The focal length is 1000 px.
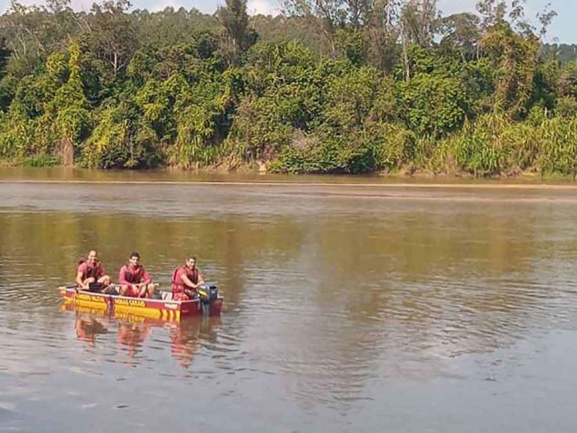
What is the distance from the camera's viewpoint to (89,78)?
6994cm

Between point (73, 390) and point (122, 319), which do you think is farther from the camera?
point (122, 319)

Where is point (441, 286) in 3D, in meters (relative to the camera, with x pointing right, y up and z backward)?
(3.03, -1.38, -19.75)

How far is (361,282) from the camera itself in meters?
20.1

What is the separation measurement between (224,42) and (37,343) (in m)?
58.6

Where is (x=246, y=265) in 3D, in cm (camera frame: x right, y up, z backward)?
(-93, -110, -2227)

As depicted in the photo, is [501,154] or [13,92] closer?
[501,154]

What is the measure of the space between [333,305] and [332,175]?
45.1 m

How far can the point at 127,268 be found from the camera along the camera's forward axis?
1650cm

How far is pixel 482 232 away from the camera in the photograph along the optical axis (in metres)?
29.6

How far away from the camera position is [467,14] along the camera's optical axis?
7225 cm

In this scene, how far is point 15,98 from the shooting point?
235 ft

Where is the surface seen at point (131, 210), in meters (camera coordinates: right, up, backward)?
(-5.56, 0.22, -35.43)

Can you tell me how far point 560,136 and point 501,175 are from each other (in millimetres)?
4018

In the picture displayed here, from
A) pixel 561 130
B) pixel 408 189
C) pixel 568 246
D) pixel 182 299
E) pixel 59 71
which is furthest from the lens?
pixel 59 71

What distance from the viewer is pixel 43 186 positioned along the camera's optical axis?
158 feet

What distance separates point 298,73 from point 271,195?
2331 cm

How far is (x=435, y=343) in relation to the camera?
573 inches

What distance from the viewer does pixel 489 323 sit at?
52.8 ft

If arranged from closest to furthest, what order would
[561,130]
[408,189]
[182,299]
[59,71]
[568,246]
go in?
1. [182,299]
2. [568,246]
3. [408,189]
4. [561,130]
5. [59,71]

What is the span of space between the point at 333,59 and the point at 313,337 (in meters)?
58.2

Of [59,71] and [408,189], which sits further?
[59,71]

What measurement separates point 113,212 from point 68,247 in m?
9.59
